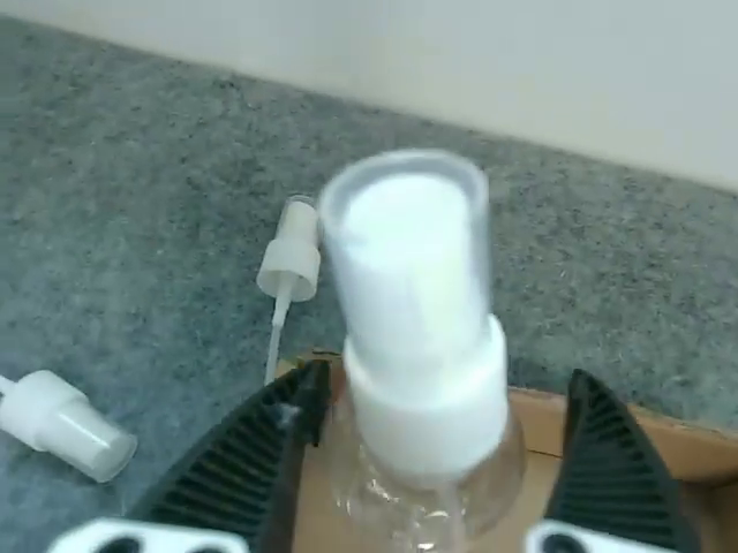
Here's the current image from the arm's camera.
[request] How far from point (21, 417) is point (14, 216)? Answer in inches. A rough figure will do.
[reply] 4
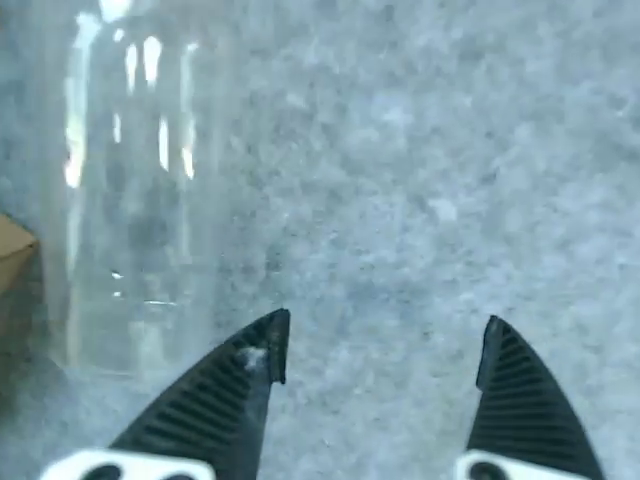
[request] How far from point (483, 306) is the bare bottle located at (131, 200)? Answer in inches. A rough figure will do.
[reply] 4
